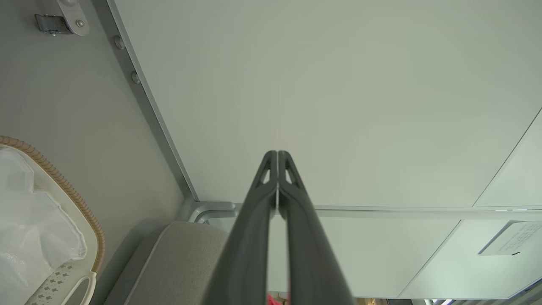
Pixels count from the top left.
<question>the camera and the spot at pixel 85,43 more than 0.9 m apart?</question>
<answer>no</answer>
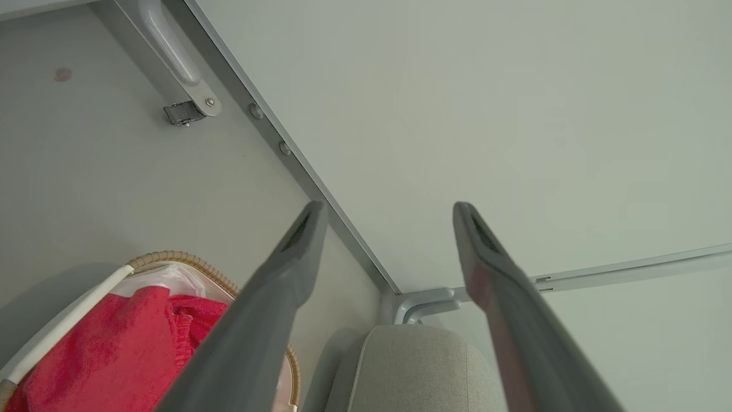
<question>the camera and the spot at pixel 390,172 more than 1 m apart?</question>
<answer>no</answer>
